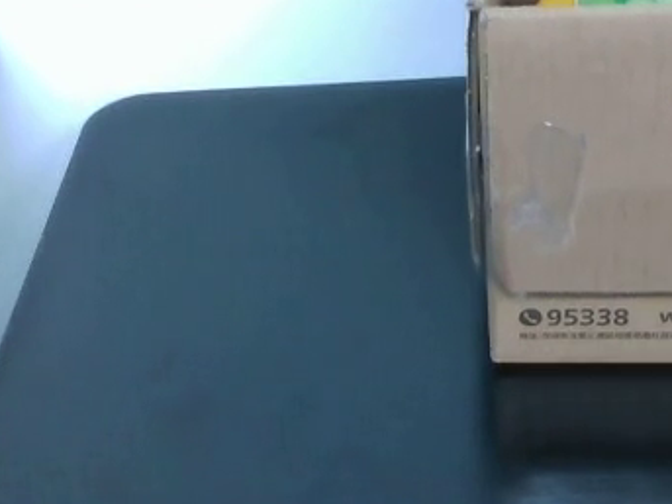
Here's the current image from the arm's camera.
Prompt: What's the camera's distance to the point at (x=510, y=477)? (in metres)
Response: 0.329

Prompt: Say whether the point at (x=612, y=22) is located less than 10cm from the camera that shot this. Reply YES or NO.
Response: NO

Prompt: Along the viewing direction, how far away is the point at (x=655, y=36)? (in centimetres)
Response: 29.8

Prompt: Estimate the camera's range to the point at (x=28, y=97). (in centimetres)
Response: 58.5

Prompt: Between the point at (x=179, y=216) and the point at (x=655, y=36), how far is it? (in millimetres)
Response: 206

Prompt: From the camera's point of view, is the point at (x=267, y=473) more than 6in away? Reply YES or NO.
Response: YES

